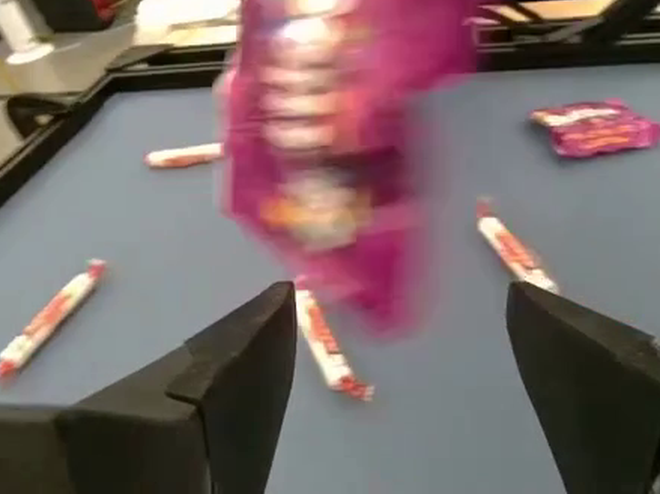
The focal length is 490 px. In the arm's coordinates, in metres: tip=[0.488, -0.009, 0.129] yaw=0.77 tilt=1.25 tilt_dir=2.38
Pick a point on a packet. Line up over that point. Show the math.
Packet: pixel (334, 104)
Where the gripper would land: below the image
Gap right in the image ≈ -0.011 m
Gap up in the image ≈ 0.018 m
Image right, in the arm's axes = (cos(yaw), sin(yaw)) = (cos(0.77), sin(0.77)) = (0.718, 0.696)
Image up, in the arm's axes = (-sin(yaw), cos(yaw)) = (-0.696, 0.718)
Move = gap right × image right + gap up × image up = -0.011 × (0.718, 0.696) + 0.018 × (-0.696, 0.718) = (-0.020, 0.005) m
New position = tip + move = (0.488, -0.009) + (-0.020, 0.005) = (0.468, -0.004) m
Length of the move = √((-0.020)² + 0.005²) = 0.021 m
Lined up before the move (within 0.02 m)? 0.021 ≥ 0.02, so no
